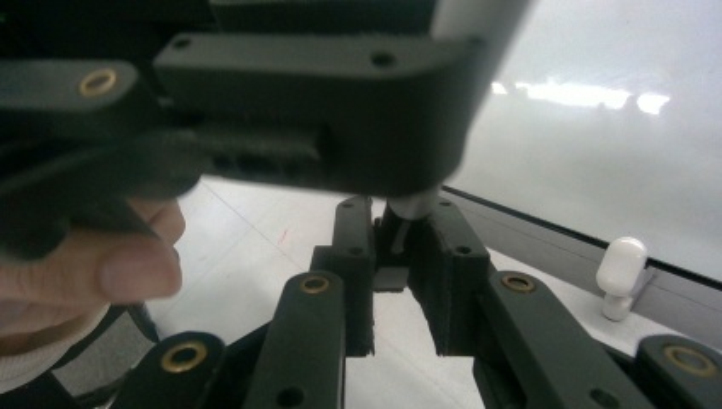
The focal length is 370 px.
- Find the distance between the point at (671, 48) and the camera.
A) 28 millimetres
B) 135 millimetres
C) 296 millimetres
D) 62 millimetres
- B
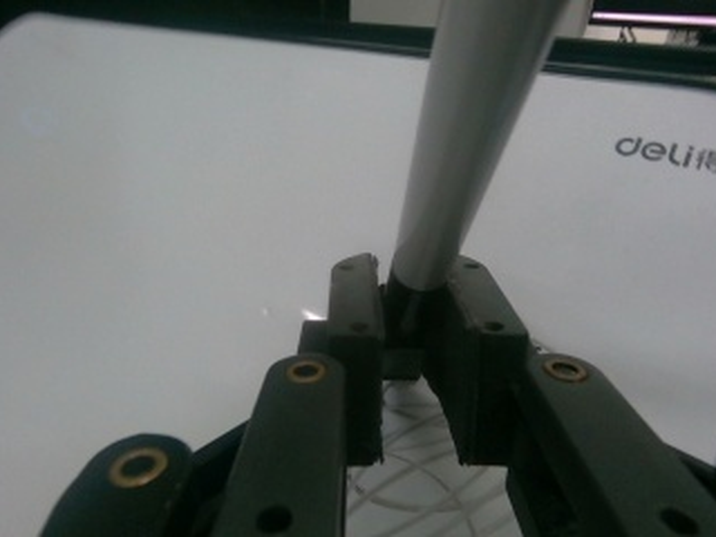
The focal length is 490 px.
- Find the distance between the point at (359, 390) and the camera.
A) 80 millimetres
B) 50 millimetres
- A
